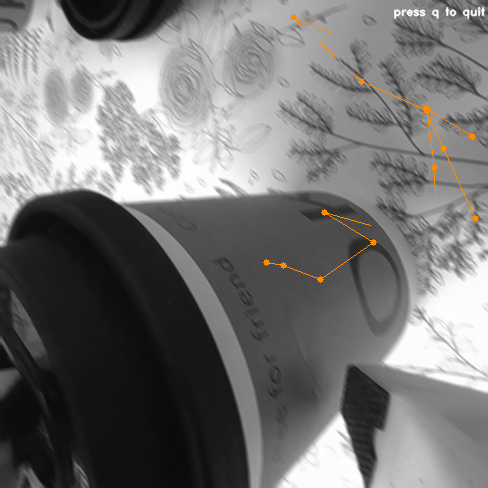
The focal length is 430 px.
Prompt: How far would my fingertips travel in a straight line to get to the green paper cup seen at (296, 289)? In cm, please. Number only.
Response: 3.1

